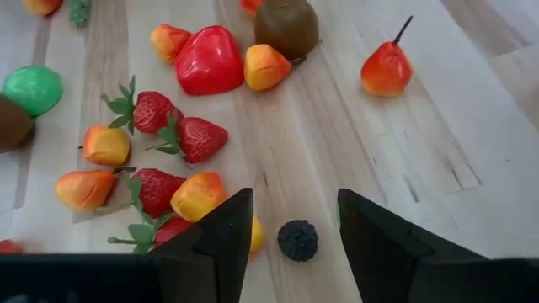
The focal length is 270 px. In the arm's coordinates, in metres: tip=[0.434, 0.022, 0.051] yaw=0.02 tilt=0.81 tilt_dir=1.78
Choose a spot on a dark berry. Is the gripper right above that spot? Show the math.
Dark berry: pixel (298, 236)
Going straight down, the gripper lands at: (305, 221)
Gap right in the picture: about -0.004 m
Gap up in the picture: about -0.009 m
Picture right, in the arm's axes = (cos(yaw), sin(yaw)) = (cos(0.02), sin(0.02)) = (1.000, 0.020)
Picture up, in the arm's axes = (-sin(yaw), cos(yaw)) = (-0.020, 1.000)
Move = gap right * picture right + gap up * picture up = -0.004 * (1.000, 0.020) + (-0.009) * (-0.020, 1.000) = (-0.004, -0.009) m
Target = tip + move = (0.434, 0.022) + (-0.004, -0.009) = (0.430, 0.013) m
Length of the move = sqrt((-0.004)^2 + (-0.009)^2) = 0.010 m
Lined up (within 0.02 m)? 0.010 < 0.02, so yes
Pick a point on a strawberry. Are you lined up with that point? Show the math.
Strawberry: pixel (143, 116)
Going straight down, the gripper lands at: (305, 221)
Gap right in the picture: about -0.108 m
Gap up in the picture: about 0.073 m
Picture right, in the arm's axes = (cos(yaw), sin(yaw)) = (cos(0.02), sin(0.02)) = (1.000, 0.020)
Picture up, in the arm's axes = (-sin(yaw), cos(yaw)) = (-0.020, 1.000)
Move = gap right * picture right + gap up * picture up = -0.108 * (1.000, 0.020) + 0.073 * (-0.020, 1.000) = (-0.109, 0.071) m
Target = tip + move = (0.434, 0.022) + (-0.109, 0.071) = (0.325, 0.093) m
Length of the move = sqrt((-0.109)^2 + 0.071^2) = 0.130 m
Lined up (within 0.02 m)? 0.130 >= 0.02, so no
